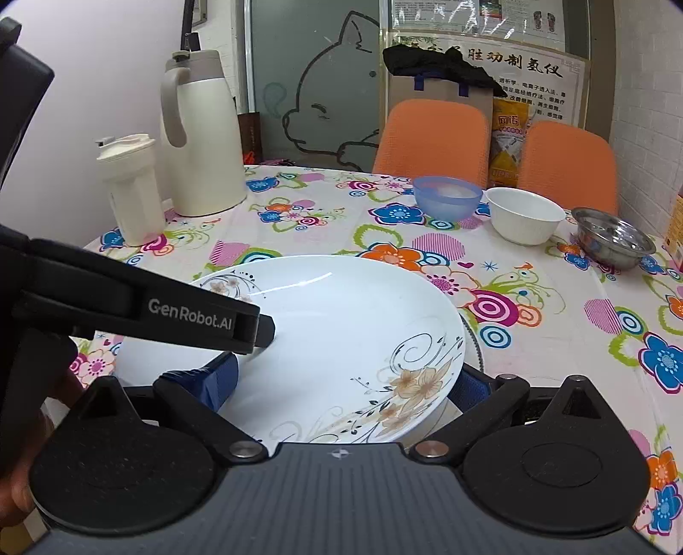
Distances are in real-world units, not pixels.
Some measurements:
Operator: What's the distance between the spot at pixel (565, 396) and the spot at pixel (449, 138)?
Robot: roughly 97.3cm
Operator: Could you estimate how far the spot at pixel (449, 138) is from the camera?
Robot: roughly 87.9cm
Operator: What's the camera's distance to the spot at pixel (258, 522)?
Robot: roughly 3.6cm
